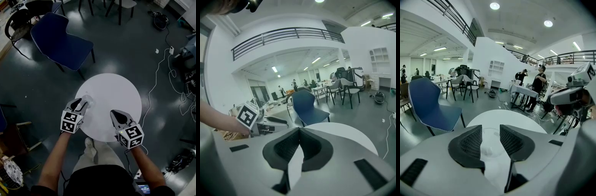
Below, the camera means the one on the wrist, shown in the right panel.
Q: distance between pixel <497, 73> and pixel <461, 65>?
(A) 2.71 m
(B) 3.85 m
(A)
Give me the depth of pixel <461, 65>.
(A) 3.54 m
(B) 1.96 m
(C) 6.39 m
(B)
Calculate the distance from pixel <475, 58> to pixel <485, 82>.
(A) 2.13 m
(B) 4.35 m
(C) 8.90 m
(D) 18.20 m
(A)
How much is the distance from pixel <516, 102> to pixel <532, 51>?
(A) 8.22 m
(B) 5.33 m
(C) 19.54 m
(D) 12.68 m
(A)
